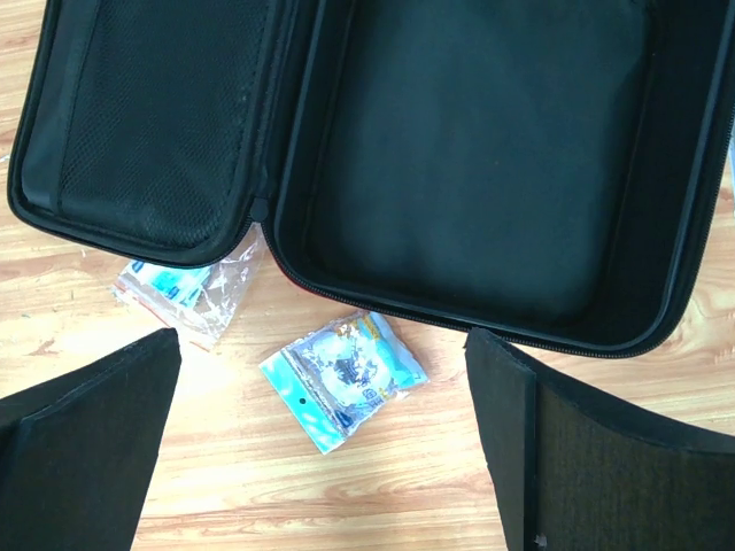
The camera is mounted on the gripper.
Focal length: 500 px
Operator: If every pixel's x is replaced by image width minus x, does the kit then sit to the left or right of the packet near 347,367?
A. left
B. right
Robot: A
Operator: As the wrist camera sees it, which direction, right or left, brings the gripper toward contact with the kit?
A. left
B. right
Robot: B
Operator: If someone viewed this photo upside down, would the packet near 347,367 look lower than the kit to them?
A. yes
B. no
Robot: B
